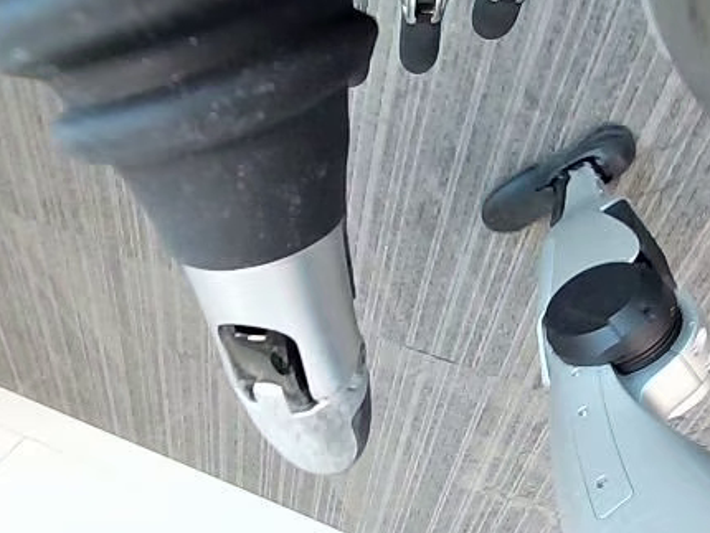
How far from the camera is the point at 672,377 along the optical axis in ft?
1.072

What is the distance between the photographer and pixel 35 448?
1.246 metres

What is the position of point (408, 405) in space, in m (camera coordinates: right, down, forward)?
(0.087, 0.226, 0.844)

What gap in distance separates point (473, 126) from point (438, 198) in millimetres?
103

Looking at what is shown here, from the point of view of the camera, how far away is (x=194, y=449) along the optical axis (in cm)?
104.7

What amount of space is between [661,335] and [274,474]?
0.845m

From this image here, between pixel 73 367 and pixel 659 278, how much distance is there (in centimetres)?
109.7

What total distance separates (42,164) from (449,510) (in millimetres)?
931

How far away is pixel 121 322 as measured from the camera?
0.944 m

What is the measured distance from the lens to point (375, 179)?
673 millimetres

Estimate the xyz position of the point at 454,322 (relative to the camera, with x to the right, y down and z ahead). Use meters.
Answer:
(0.145, 0.081, 0.750)

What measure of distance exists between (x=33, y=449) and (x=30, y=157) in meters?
0.826

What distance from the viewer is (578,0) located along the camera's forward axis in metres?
0.524

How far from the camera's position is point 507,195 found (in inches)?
23.89

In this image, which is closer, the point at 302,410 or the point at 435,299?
the point at 302,410

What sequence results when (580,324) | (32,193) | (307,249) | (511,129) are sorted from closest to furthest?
(307,249), (580,324), (511,129), (32,193)

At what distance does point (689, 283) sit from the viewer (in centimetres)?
64.3

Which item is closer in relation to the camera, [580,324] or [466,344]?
[580,324]

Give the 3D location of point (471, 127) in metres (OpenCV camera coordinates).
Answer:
(0.140, -0.169, 0.609)

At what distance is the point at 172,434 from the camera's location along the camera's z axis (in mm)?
1050

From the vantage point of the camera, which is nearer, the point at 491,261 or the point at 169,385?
the point at 491,261

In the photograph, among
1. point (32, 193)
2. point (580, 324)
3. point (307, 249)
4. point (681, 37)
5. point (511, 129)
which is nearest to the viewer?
point (307, 249)

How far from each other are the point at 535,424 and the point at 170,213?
825mm
